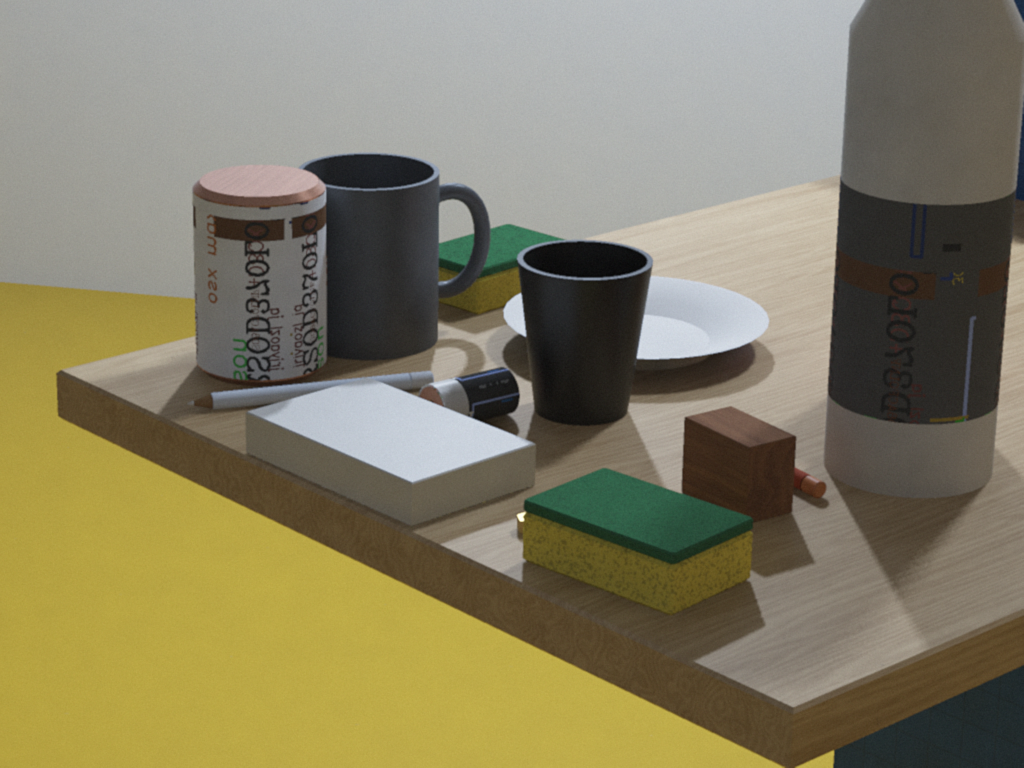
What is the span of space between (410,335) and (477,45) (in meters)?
2.437

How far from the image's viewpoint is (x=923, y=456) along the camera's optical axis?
1.400 metres

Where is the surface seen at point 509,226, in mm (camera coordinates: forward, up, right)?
(1749, 100, -2)

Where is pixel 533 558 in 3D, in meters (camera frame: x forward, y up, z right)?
(1.316, -0.083, 0.010)

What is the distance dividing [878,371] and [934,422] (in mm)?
38

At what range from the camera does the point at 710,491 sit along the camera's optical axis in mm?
1389

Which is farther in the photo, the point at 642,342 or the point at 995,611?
the point at 642,342

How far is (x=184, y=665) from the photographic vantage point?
9.869 ft

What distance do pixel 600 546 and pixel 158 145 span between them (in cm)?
295.1

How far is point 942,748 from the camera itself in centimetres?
210.6

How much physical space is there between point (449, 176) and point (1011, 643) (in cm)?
283.7

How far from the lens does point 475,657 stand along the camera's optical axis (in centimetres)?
304.0

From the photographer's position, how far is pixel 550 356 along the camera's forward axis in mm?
1485

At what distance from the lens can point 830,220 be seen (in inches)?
74.01

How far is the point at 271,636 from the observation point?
308.2cm

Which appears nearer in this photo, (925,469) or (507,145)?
(925,469)
